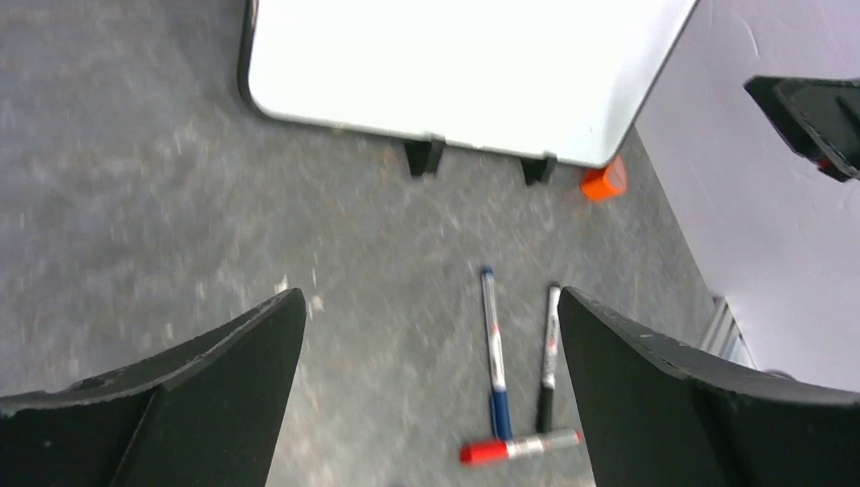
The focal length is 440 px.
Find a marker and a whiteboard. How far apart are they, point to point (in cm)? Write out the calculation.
Marker: pixel (500, 415), depth ≈ 34.9 cm
Whiteboard: pixel (517, 78), depth ≈ 36.5 cm
Gap in the image plane ≈ 27.5 cm
Depth gap = 36.5 - 34.9 = 1.6 cm
Distance = √(gap in the image plane² + depth gap²) = √(27.5² + 1.6²) = 27.5 cm
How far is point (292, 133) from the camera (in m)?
0.303
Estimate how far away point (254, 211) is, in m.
0.274
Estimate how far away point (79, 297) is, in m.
0.211
